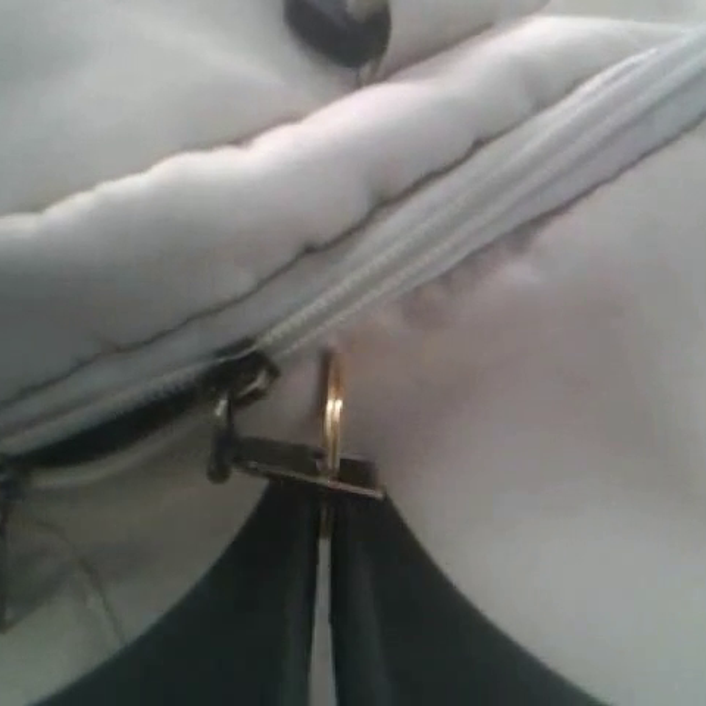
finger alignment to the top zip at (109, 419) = left: 1.5 inches, up: 0.4 inches
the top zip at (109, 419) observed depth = 5.2 inches
